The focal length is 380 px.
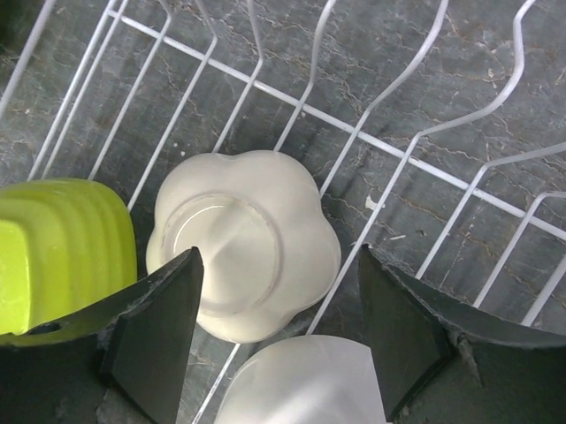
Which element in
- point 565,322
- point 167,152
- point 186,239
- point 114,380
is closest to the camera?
point 114,380

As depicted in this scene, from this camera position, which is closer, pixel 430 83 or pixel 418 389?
pixel 418 389

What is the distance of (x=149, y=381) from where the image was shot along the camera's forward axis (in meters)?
0.09

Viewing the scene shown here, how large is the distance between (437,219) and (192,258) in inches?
5.32

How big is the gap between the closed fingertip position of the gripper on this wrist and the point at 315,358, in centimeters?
5.3

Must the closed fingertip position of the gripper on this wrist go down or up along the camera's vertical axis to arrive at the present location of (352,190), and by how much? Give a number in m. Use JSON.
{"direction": "up", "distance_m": 0.029}

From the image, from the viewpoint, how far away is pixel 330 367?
16.3 centimetres

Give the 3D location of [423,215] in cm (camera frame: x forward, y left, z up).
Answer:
(20.5, -7.5, -0.2)

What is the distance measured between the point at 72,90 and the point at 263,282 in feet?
0.59

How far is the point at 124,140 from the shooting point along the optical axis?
0.24 m

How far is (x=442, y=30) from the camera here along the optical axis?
205 millimetres

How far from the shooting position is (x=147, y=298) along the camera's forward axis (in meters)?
0.09

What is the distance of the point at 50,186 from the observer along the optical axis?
0.645ft

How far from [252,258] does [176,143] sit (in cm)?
11.3

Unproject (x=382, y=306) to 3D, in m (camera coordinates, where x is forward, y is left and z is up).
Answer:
(0.111, -0.029, -0.027)

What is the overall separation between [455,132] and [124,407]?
0.638ft

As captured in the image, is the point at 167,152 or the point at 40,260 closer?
the point at 40,260

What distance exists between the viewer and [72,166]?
25.2 centimetres

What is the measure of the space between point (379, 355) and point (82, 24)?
27.2 cm

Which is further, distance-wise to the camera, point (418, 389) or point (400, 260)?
point (400, 260)

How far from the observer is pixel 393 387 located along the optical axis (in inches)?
3.99

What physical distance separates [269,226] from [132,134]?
0.450 ft

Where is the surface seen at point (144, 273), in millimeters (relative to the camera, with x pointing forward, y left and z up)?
(236, 86, -38)

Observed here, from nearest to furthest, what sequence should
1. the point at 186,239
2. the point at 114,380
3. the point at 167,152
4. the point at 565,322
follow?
the point at 114,380
the point at 186,239
the point at 565,322
the point at 167,152

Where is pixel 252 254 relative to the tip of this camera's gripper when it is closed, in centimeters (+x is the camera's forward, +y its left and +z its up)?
(1.0, 1.1, -0.1)

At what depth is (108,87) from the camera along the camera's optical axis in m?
0.25

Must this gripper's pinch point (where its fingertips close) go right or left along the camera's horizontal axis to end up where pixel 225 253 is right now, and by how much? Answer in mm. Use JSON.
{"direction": "left", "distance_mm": 23}
